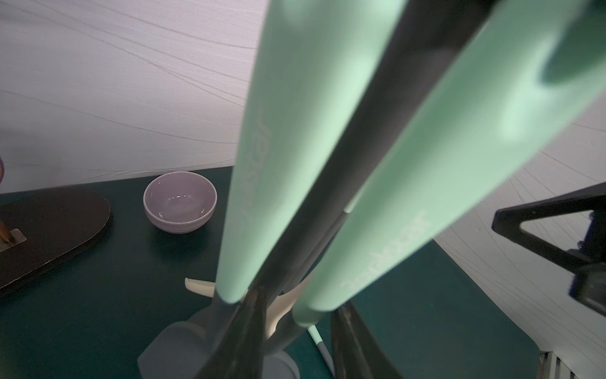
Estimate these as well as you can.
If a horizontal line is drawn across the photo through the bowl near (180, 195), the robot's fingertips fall below it.
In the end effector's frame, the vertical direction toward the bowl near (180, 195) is down.
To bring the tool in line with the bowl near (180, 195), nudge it left.
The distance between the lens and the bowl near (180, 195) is 0.406 m.
